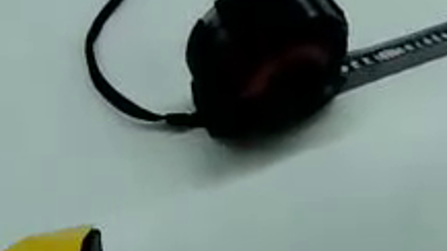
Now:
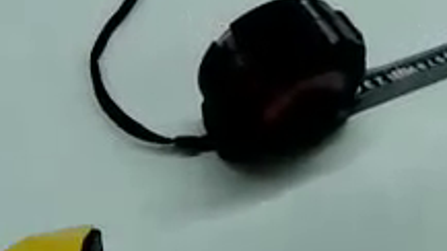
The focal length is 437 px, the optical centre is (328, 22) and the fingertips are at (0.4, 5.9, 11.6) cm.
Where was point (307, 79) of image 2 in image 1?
[287, 52]
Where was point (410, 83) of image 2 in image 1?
[398, 64]
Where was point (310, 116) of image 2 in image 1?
[293, 91]
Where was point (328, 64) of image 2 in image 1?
[308, 39]
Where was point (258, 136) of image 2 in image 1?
[245, 112]
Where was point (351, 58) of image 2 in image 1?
[332, 34]
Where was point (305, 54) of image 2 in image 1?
[287, 30]
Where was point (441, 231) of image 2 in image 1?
[435, 217]
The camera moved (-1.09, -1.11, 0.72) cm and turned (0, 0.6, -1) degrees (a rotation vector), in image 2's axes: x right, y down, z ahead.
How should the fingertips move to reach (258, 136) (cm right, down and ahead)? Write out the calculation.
In image 1: (245, 112)
Lens distortion: small
Corrected for the turn = (245, 112) rotated by (0, -0.6, 1) degrees = (239, 111)
Shift in y = 111 − 136 = -25 px
Pixels from centre = 111 − 22 = 89 px
Depth = (focal length × move down − pixels from centre × move ahead) ÷ shift = (437 × (-1.11) − 89 × 0.72) ÷ (-25) = (-485.07 − 64.08) ÷ (-25) = -549.15 ÷ (-25) = 22.0 cm
Right of the camera ≈ -3.6 cm
Down from the camera ≈ 5.9 cm
From the fingertips = (right, down, depth) − fingertips = (-3.6, 5.9, 22.0) − (0.4, 5.9, 11.6) = (-4.0, 0.0, 10.4) cm
Would the fingertips close on that exact spot? no
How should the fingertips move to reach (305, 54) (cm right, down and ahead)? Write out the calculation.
In image 1: (287, 30)
Lens distortion: small
Corrected for the turn = (287, 30) rotated by (0, -0.6, 1) degrees = (282, 29)
Shift in y = 29 − 54 = -25 px
Pixels from centre = 29 − 22 = 7 px
Depth = (focal length × move down − pixels from centre × move ahead) ÷ shift = (437 × (-1.11) − 7 × 0.72) ÷ (-25) = (-485.07 − 5.04) ÷ (-25) = -490.11 ÷ (-25) = 19.6 cm
Right of the camera = (x − centre x) × depth ÷ focal length = (305 − 328) × 19.6 ÷ 437 = -1.0 cm
Down from the camera = (y − centre y) × depth ÷ focal length = (54 − 22) × 19.6 ÷ 437 = 1.4 cm
From the fingertips = (right, down, depth) − fingertips = (-1.0, 1.4, 19.6) − (0.4, 5.9, 11.6) = (-1.4, -4.5, 8.0) cm
Would the fingertips close on that exact spot? no
